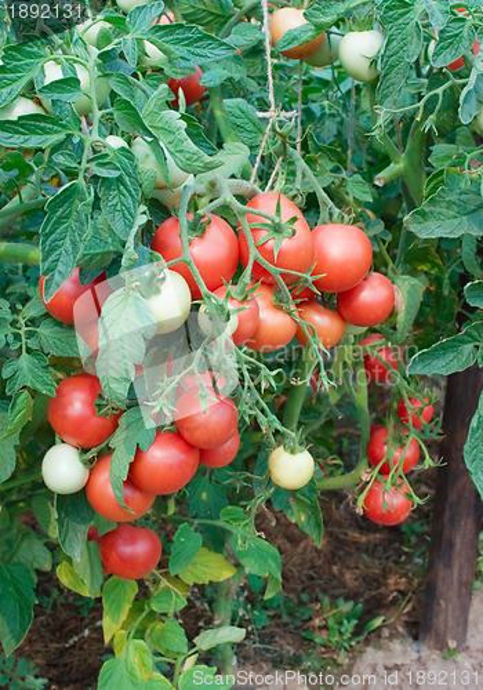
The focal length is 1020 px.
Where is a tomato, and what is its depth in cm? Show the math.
Location: (271, 249)
Opposite edges: (265, 192), (290, 282)
Size in the image = sqrt((290 - 265)**2 + (282 - 192)**2) = 93 px
True size ~ 7.8 cm
Depth = focal length * true size / size in the image = 1020 * 7.8 / 93 = 85.5 cm
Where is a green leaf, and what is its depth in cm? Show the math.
Location: (73, 522)
Opposite edges: (72, 494), (75, 559)
Size in the image = sqrt((75 - 72)**2 + (559 - 494)**2) = 65 px
True size ~ 6.2 cm
Depth = focal length * true size / size in the image = 1020 * 6.2 / 65 = 97.3 cm
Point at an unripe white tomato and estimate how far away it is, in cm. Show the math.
Location: (84, 87)
Opposite edges: (46, 76), (106, 97)
Size in the image = sqrt((106 - 46)**2 + (97 - 76)**2) = 64 px
True size ~ 5.3 cm
Depth = focal length * true size / size in the image = 1020 * 5.3 / 64 = 84.5 cm
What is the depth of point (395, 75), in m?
0.911
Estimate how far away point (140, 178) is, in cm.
80.1
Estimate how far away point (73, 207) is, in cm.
77.6
